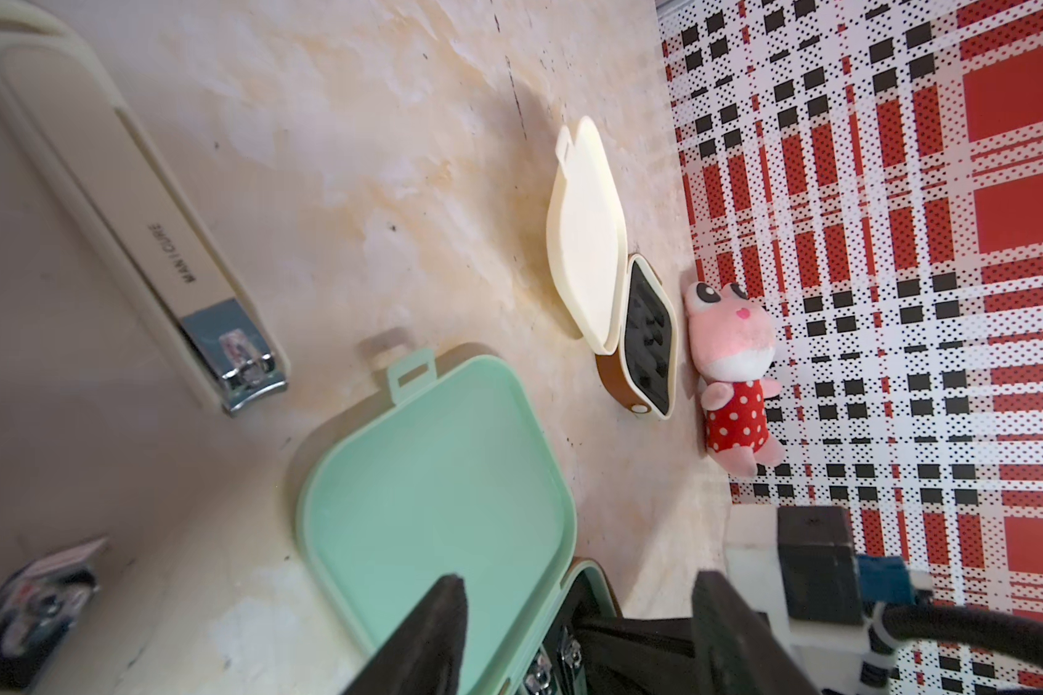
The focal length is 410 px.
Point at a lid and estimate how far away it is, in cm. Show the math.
Position in the image: (438, 493)
Endpoints: (354, 635), (540, 428)
Size in pixels = √((540 - 354)² + (635 - 428)²) = 278 px
Actual size ≈ 11.0 cm
Depth = focal length × actual size / size in pixels = 410 × 11.0 / 278 = 16.2 cm
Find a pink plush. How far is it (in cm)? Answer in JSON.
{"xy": [730, 326], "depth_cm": 43.5}
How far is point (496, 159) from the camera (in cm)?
21.4
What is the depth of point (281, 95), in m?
0.129
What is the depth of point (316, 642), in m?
0.120
